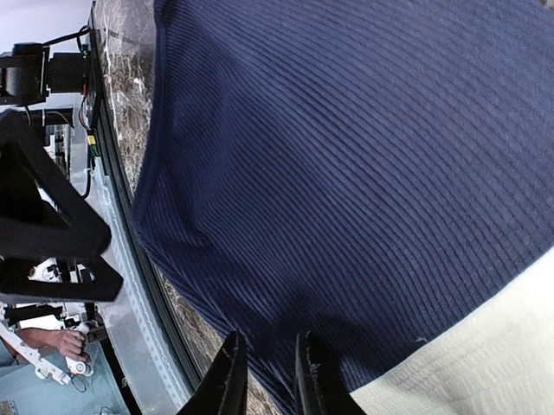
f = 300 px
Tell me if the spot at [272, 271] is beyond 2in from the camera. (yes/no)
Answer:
yes
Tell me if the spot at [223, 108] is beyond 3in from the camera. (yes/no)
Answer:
yes
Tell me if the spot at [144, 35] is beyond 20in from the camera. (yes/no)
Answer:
no
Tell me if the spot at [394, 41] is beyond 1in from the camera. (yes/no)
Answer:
yes
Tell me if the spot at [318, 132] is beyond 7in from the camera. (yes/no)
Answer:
no
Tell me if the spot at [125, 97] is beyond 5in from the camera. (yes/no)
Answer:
yes
